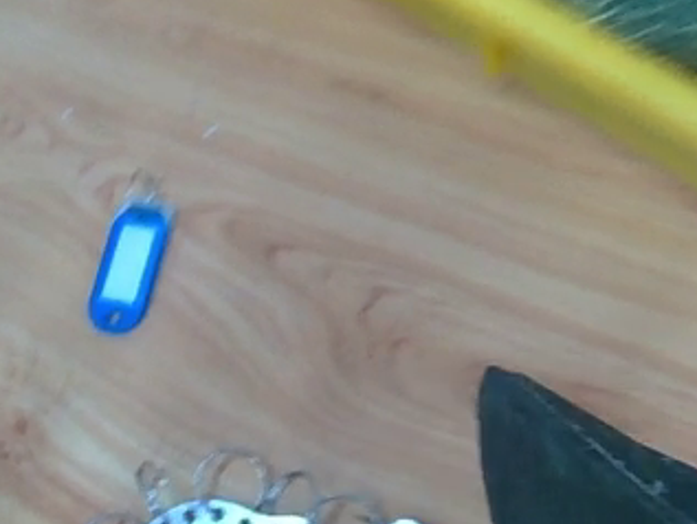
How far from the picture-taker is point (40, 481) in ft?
1.039

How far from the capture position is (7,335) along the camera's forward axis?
34.1 cm

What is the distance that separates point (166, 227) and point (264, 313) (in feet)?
0.170

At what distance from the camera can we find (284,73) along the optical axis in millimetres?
360

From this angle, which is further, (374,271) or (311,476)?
(374,271)

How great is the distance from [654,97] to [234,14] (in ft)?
0.593

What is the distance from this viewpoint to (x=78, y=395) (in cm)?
32.6

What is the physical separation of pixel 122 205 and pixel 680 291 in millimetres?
195

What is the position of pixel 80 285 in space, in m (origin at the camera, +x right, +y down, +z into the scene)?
(-0.100, 0.009, 0.343)

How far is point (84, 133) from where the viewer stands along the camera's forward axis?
14.49 inches

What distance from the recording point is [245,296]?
0.328m

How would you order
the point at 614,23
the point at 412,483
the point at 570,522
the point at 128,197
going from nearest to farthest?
the point at 570,522 → the point at 614,23 → the point at 412,483 → the point at 128,197

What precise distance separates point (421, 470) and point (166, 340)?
0.099m

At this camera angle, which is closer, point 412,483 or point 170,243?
point 412,483

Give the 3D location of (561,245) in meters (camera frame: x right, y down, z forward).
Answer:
(0.067, -0.005, 0.314)

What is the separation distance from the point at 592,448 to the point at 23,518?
25.6 cm

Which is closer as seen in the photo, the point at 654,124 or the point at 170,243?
the point at 654,124

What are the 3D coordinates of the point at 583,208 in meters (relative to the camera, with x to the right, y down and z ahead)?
(0.074, -0.017, 0.317)

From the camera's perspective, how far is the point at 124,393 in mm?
323

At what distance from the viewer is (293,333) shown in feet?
1.048

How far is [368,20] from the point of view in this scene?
36.1cm

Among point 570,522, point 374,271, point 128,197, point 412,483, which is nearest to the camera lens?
point 570,522

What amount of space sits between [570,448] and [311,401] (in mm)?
202
